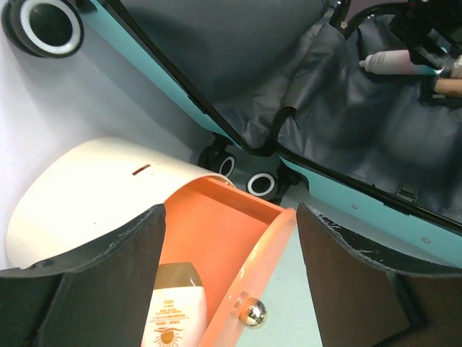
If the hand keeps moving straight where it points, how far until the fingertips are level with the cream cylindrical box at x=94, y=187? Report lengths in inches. approximately 4 inches
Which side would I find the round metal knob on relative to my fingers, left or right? right
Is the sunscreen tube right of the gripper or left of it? left
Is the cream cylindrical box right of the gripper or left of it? left
